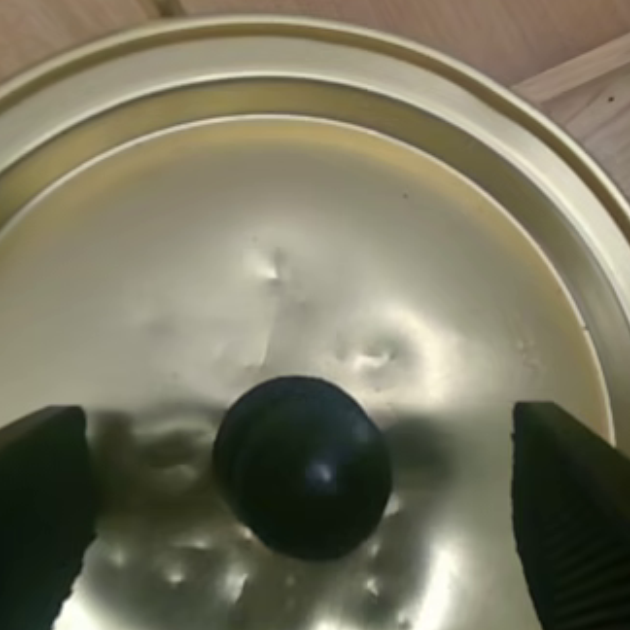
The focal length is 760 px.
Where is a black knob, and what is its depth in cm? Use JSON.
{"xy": [304, 465], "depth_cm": 10.8}
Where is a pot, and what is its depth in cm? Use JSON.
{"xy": [455, 277], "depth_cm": 15.2}
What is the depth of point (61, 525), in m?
0.11
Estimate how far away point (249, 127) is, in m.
0.15
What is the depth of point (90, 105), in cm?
13.9
